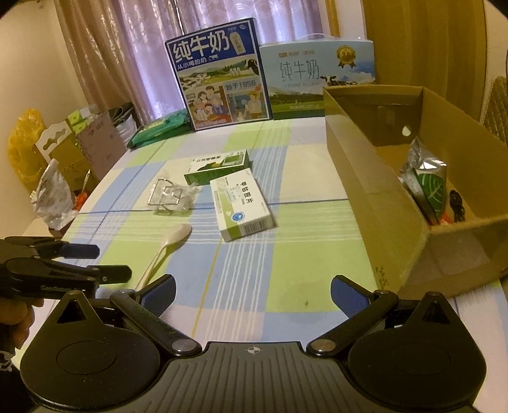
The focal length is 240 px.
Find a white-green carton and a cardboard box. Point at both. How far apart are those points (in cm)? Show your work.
White-green carton: at (242, 211), depth ~ 32.9 cm
Cardboard box: at (298, 68), depth ~ 47.0 cm
Gap across the image ~ 36.4 cm
Depth gap = 47.0 - 32.9 = 14.1 cm
Straight-line distance = sqrt(gap across the image**2 + depth gap**2) = sqrt(36.4**2 + 14.1**2) = 39.0 cm
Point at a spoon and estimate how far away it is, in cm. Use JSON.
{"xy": [180, 231], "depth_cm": 34.8}
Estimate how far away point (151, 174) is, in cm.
51.5
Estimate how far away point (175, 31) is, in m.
1.09
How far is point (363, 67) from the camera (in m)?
0.43
